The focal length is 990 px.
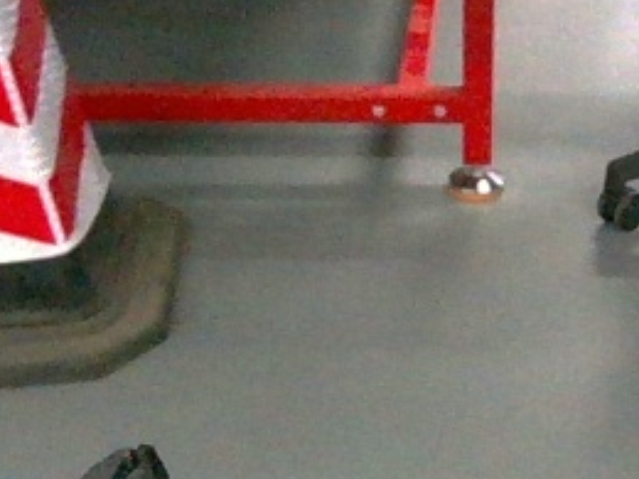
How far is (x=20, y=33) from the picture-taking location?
103.7 cm

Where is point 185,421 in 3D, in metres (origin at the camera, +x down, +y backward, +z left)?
(0.178, -0.985, 0.128)

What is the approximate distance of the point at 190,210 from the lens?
135.9 cm

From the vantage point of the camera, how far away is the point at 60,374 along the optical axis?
3.448 feet

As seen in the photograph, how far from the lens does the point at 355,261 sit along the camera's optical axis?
1216 mm

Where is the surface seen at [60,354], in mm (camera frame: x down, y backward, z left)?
(119, -1047, 261)

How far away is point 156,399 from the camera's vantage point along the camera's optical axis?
101.9 centimetres

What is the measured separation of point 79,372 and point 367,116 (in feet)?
1.620

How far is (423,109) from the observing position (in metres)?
1.285

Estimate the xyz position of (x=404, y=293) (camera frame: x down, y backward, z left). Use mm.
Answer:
(64, -1149, -100)

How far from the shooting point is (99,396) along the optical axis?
1031mm

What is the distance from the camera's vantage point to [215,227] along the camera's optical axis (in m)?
1.314

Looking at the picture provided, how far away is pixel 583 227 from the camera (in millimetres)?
1249
